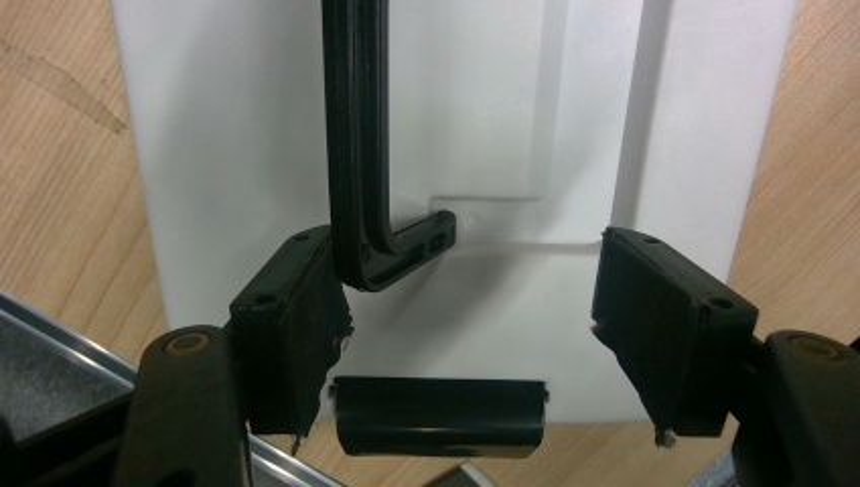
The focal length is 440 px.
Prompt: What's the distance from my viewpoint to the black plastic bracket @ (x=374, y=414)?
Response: Roughly 5.6 inches.

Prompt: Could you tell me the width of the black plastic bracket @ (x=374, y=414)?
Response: Roughly 1.0 inches.

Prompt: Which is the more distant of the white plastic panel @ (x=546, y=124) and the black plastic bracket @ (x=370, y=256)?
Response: The white plastic panel.

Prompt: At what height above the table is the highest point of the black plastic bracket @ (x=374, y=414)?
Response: Roughly 1.3 inches.

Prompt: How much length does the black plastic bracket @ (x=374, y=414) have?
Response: Roughly 2.6 inches.

